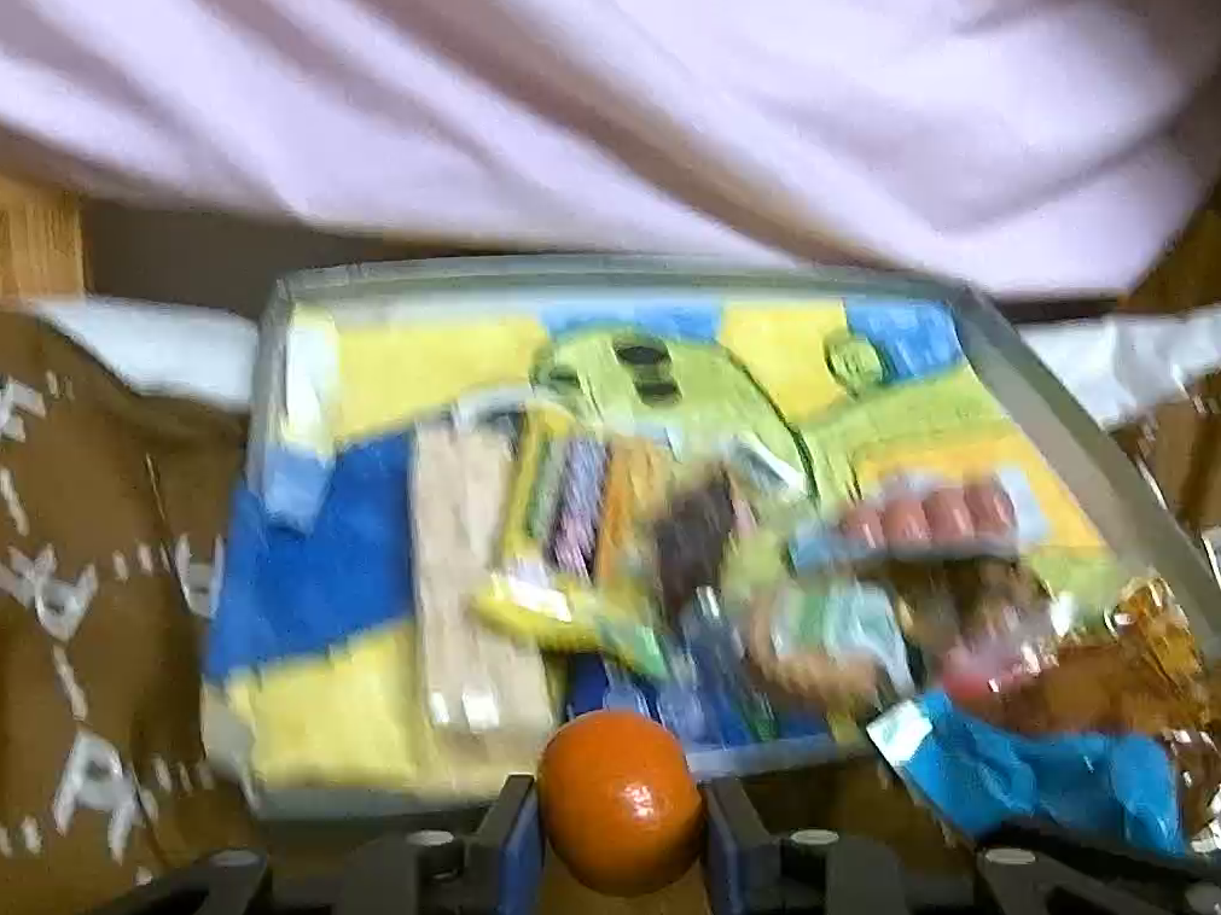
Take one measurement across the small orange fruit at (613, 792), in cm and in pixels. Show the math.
True size ≈ 3.1 cm
Edges: (582, 716), (653, 889)
Size in pixels = √((653 − 582)² + (889 − 716)²) = 187 px
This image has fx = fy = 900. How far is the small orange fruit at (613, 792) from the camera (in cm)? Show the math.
Distance = focal length × true size / size in pixels = 900 × 3.1 / 187 = 14.9 cm
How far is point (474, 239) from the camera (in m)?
0.364
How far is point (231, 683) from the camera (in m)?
0.207
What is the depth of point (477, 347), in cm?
38.1
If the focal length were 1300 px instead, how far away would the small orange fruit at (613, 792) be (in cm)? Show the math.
Distance = focal length × true size / size in pixels = 1300 × 3.1 / 187 = 21.6 cm
